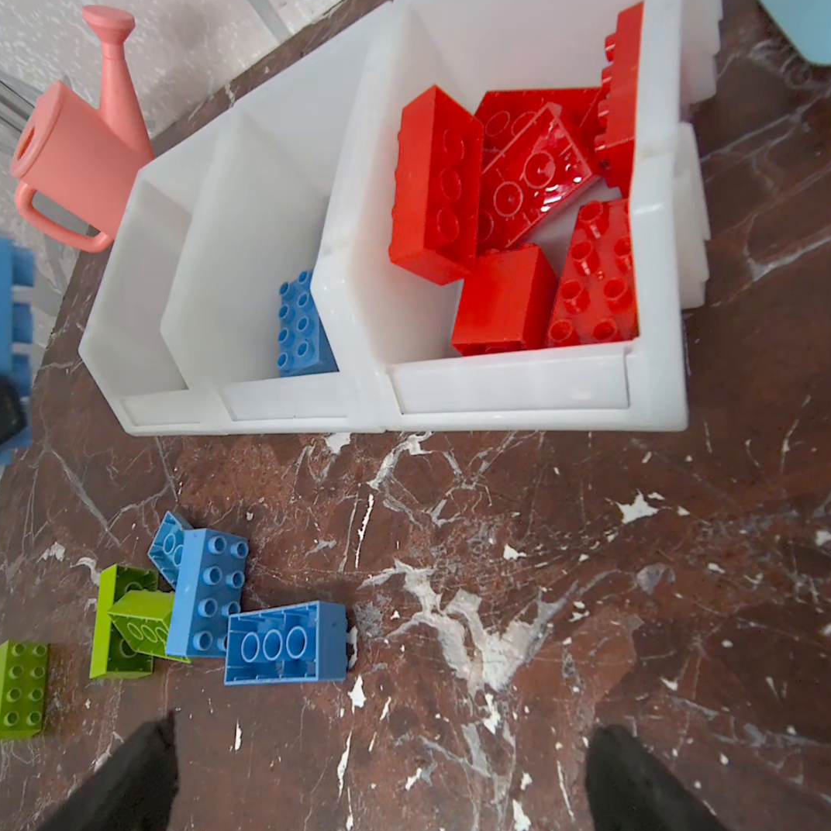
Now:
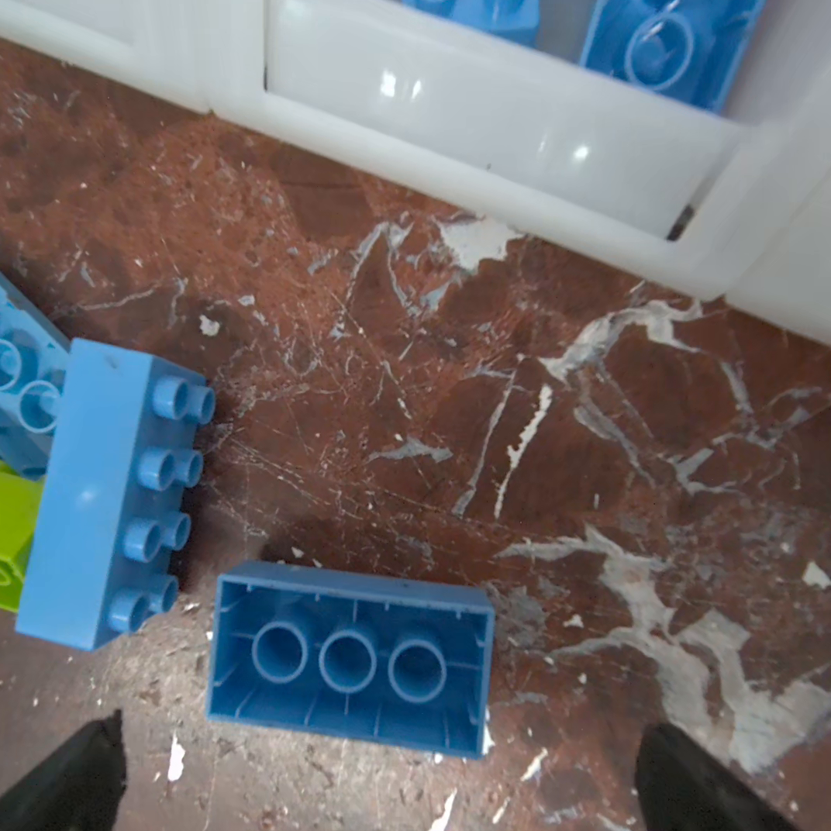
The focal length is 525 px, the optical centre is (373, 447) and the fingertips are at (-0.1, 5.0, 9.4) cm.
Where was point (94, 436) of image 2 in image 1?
[188, 565]
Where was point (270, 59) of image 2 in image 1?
[230, 410]
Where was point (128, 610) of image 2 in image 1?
[198, 638]
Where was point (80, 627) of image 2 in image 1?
[181, 647]
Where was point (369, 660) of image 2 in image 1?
[280, 642]
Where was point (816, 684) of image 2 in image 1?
[523, 621]
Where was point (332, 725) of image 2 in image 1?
[265, 676]
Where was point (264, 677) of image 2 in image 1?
[245, 661]
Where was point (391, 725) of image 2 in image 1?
[288, 673]
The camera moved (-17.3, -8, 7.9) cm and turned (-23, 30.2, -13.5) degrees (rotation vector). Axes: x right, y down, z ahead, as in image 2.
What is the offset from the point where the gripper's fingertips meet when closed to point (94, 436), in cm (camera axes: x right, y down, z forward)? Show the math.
Same point in image 1: (188, 565)
Lens distortion: small
With the camera's turn undone = (188, 565) rotated by (23, -30.2, 13.5) degrees = (-257, 238)
Disparity in x = -257 - 94 = -351 px
Pixels from centre = -257 - 373 = -630 px
Depth = (focal length * move right - pixels from centre * move ahead) / disparity = (525 * (-17.3) - (-630) * 7.9) / (-351) = (-9082.5 - (-4977)) / (-351) = -4105.5 / (-351) = 11.7 cm
Right of the camera = (x - centre x) * depth / focal length = (94 - 373) * 11.7 / 525 = -6.2 cm
Down from the camera = (y - centre y) * depth / focal length = (436 - 447) * 11.7 / 525 = -0.2 cm
Offset = (right, down, depth) - fingertips = (-6.2, -0.2, 11.7) - (-0.1, 5.0, 9.4) = (-6.1, -5.2, 2.3) cm
Between the fingers? no
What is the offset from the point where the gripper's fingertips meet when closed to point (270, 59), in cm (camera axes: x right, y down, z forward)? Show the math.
Same point in image 1: (230, 410)
Lens distortion: small
With the camera's turn undone = (230, 410) rotated by (23, -30.2, 13.5) degrees = (-171, 6)
Disparity in x = -171 - 270 = -441 px
Pixels from centre = -171 - 373 = -544 px
Depth = (focal length * move right - pixels from centre * move ahead) / disparity = (525 * (-17.3) - (-544) * 7.9) / (-441) = (-9082.5 - (-4297.6)) / (-441) = -4784.9 / (-441) = 10.9 cm
Right of the camera ≈ -2.1 cm
Down from the camera ≈ -7.6 cm
Offset = (right, down, depth) - fingertips = (-2.1, -7.6, 10.9) - (-0.1, 5.0, 9.4) = (-2.0, -12.6, 1.5) cm
Between the fingers? no
